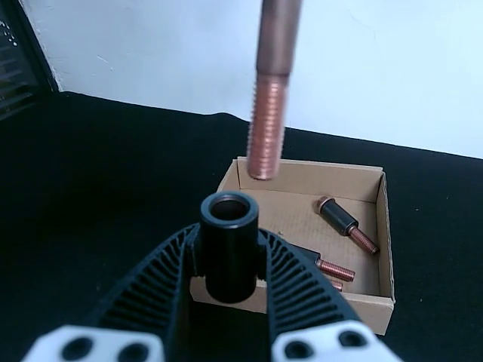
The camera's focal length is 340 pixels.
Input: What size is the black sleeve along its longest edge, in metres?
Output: Estimated 0.042m.
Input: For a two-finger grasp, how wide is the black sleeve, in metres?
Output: Close to 0.020m.
